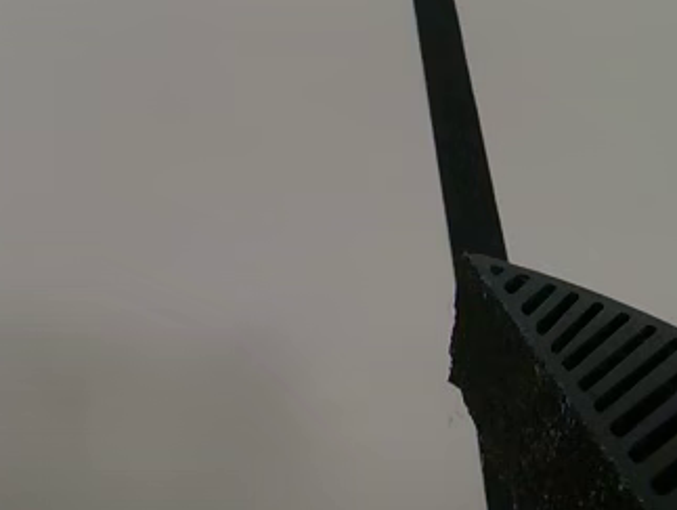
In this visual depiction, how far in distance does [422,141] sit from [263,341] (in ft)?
0.464

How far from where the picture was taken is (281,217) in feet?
1.210

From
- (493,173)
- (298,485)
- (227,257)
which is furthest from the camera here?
(493,173)

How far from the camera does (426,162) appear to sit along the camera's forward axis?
0.400m

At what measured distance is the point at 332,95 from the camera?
0.427 m

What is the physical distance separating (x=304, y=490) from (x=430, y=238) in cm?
13.3

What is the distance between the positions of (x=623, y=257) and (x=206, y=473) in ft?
0.659

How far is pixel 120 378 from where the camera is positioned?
0.305 metres

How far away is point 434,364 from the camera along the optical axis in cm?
32.4

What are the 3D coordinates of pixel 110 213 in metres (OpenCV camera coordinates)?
(-0.102, -0.019, 0.359)

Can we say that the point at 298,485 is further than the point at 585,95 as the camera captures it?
No

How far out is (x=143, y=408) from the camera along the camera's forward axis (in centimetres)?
29.8

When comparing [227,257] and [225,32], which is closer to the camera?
[227,257]

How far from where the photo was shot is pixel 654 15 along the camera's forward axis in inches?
19.39

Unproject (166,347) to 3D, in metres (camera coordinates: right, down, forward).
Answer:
(-0.067, 0.036, 0.317)

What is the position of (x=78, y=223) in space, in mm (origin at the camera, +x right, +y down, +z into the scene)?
(-114, -14, 353)

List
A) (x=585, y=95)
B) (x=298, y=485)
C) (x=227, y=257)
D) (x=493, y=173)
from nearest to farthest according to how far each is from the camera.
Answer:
1. (x=298, y=485)
2. (x=227, y=257)
3. (x=493, y=173)
4. (x=585, y=95)

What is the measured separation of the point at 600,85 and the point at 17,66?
0.302 m

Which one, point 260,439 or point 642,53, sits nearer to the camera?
point 260,439

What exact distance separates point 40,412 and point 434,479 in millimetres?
145

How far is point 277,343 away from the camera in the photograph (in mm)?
324

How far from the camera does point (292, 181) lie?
38.4 cm

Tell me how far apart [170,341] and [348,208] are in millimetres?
105
